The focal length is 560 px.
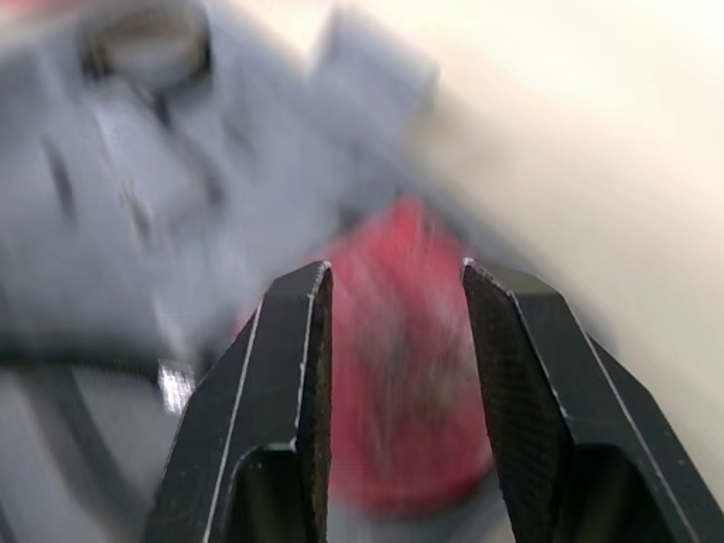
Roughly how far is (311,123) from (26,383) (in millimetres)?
102

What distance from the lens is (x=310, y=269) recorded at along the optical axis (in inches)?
3.46

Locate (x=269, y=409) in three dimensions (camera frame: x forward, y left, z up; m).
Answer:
(0.061, 0.010, -0.015)

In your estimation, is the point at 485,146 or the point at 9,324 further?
the point at 485,146

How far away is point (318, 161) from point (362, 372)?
0.068 metres

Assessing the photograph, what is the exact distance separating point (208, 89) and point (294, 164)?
4.5 cm

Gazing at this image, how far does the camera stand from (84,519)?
0.111 m

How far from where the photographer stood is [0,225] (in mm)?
151

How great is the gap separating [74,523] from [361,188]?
10.3cm

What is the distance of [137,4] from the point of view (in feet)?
0.636

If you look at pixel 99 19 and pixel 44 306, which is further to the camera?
pixel 99 19

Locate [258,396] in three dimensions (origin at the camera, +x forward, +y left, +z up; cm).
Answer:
(6.2, 1.2, -1.4)

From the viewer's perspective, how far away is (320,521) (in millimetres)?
68

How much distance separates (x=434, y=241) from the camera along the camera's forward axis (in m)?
0.133

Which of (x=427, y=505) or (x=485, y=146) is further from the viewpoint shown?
(x=485, y=146)

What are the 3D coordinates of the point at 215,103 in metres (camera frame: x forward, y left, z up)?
(0.173, 0.047, 0.054)

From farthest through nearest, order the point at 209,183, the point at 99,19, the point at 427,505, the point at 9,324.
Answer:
the point at 99,19 → the point at 209,183 → the point at 9,324 → the point at 427,505

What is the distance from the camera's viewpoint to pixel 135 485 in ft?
0.386

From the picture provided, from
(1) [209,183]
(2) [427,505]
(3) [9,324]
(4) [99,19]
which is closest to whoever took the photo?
(2) [427,505]

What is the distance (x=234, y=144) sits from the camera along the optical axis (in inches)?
6.43

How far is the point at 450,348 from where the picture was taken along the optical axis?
11.9cm

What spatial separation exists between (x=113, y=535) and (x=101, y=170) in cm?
10.1

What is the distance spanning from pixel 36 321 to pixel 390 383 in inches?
3.56
